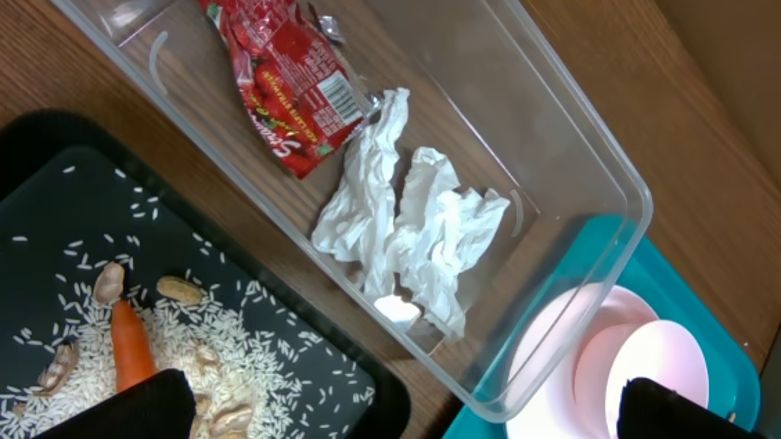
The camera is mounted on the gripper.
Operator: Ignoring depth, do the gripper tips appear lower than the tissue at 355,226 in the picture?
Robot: Yes.
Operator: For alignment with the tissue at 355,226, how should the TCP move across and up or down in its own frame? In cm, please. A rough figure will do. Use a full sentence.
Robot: The alignment correction needed for the tissue at 355,226 in the gripper frame is 3cm to the left and 5cm down.
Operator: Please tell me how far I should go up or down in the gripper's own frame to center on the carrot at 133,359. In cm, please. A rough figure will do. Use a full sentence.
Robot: The up/down offset of the carrot at 133,359 from the tool axis, in the gripper frame, is 10cm down.
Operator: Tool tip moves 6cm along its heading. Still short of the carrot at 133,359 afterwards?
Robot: Yes
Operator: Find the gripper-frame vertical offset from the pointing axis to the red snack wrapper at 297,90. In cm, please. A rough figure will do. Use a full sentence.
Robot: In the eye-in-hand camera, the up/down gap between the gripper's aim and the red snack wrapper at 297,90 is 3cm up.
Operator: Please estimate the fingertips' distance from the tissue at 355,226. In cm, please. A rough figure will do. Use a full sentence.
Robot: Measured at the fingertips, my distance to the tissue at 355,226 is 21cm.
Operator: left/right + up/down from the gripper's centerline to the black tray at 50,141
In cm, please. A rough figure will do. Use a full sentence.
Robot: The planar move that aligns the end effector with the black tray at 50,141 is 20cm to the left and 1cm up.
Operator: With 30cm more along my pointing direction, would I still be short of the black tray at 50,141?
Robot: No
